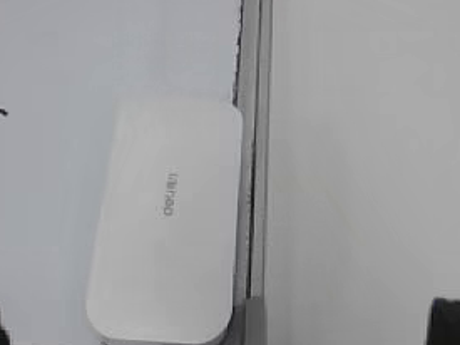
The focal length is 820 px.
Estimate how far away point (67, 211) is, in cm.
39.4
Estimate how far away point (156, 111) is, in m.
0.41
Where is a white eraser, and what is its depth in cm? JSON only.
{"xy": [161, 278], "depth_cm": 35.3}
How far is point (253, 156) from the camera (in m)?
0.42
